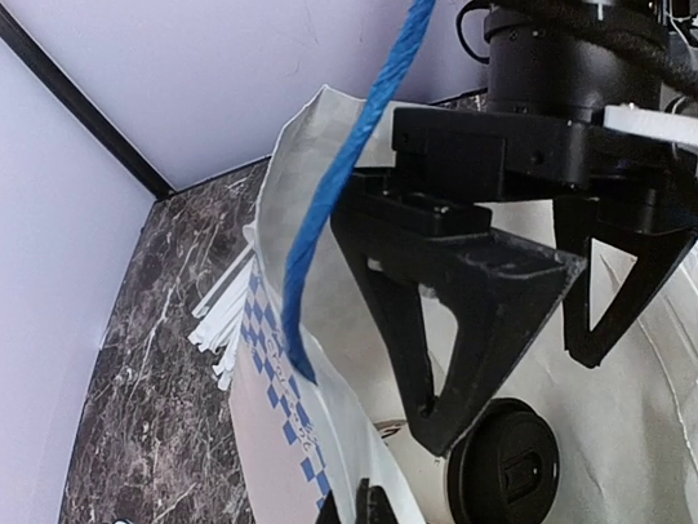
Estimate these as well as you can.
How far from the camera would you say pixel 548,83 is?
10.1 centimetres
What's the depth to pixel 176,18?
58.9 centimetres
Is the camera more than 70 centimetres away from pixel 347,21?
no
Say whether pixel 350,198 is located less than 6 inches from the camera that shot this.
yes
